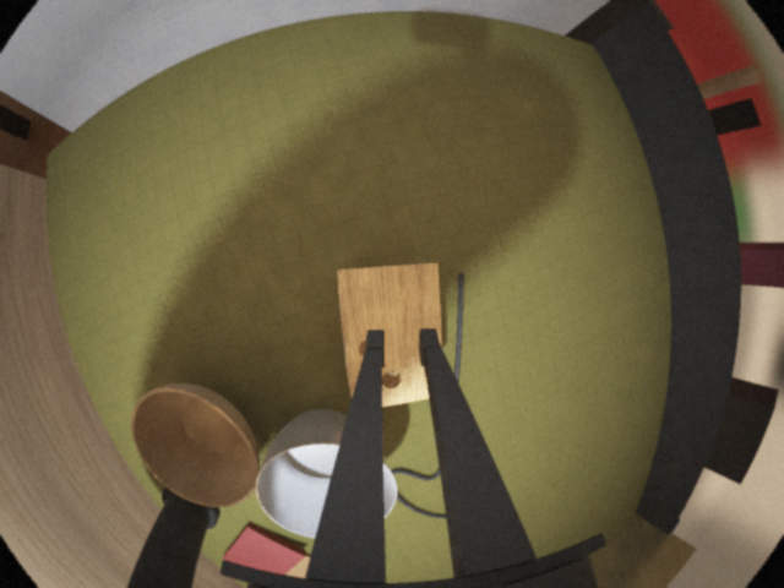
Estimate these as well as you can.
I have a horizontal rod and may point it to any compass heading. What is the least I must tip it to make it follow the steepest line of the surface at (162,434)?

About 59°

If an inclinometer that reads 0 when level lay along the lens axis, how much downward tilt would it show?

About 76°

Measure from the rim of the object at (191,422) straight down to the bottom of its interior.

About 6.3 cm

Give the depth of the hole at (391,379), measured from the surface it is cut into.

About 1.4 cm

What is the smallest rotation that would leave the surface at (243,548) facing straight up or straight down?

About 9°

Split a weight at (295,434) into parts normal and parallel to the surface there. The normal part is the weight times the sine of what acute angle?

About 4°

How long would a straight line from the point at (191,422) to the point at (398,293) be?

About 28.6 cm

